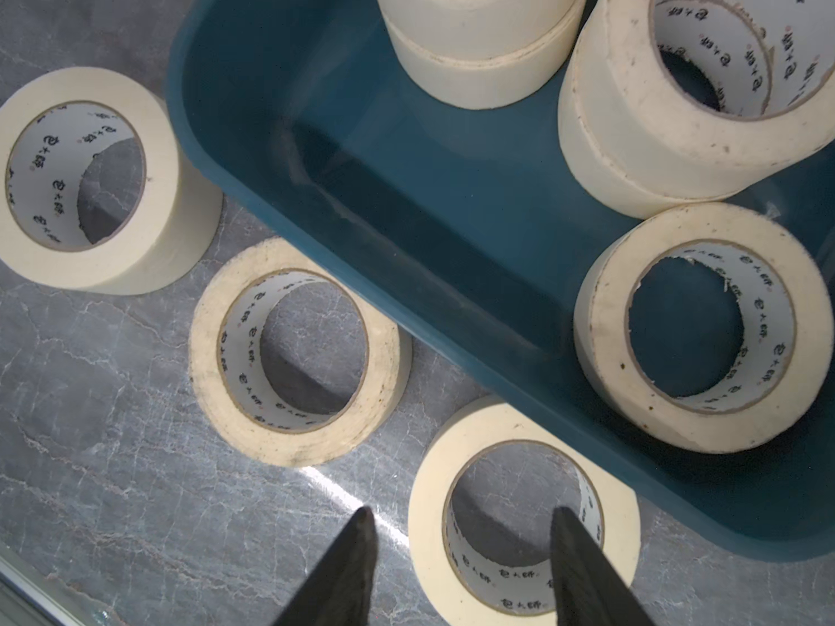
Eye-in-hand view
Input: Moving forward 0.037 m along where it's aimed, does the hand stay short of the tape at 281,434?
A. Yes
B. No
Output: A
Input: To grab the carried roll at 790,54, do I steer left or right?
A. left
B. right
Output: B
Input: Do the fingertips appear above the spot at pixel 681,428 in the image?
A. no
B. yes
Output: A
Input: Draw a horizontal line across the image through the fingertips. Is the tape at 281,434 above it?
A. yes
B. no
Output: A
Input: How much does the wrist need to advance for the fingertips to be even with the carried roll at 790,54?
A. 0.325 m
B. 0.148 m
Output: B
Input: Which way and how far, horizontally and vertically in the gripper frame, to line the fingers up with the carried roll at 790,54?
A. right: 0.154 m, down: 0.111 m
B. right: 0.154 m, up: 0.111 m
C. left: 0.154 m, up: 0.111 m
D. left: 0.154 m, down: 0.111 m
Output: B
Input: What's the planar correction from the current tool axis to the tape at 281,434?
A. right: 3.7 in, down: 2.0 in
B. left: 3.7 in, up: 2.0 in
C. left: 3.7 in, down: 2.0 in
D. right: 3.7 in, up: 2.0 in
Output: C
